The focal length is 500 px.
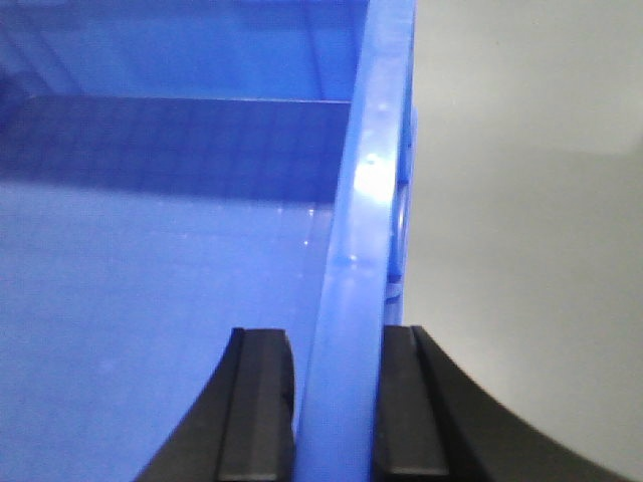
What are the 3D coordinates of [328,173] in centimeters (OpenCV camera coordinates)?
(0.5, -3.3, 32.5)

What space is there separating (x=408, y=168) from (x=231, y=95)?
0.439ft

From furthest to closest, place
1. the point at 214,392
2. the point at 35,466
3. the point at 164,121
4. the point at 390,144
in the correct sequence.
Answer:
the point at 164,121
the point at 35,466
the point at 390,144
the point at 214,392

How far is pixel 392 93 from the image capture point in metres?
0.166

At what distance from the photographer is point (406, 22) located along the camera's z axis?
193 millimetres

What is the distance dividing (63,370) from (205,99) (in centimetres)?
20.0

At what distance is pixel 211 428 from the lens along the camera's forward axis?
0.265 ft

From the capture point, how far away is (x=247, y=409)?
0.087 m

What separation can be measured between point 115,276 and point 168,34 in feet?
0.523

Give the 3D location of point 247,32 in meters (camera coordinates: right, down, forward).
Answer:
(-0.046, -0.122, 0.319)

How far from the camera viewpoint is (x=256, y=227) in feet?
1.040

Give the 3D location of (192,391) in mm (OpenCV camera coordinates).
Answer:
(-72, 95, 283)

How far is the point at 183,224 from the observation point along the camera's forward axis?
31.9 cm

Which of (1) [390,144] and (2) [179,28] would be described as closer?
(1) [390,144]

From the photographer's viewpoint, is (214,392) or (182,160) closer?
(214,392)

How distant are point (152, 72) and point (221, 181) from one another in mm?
90

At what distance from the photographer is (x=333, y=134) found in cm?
35.1

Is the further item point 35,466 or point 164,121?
point 164,121

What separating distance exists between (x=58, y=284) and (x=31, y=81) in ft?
0.620

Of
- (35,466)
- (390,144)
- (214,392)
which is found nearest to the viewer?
(214,392)

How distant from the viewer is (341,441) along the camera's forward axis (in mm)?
96

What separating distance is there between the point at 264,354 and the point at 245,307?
0.169 m

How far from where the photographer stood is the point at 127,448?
27.0 cm
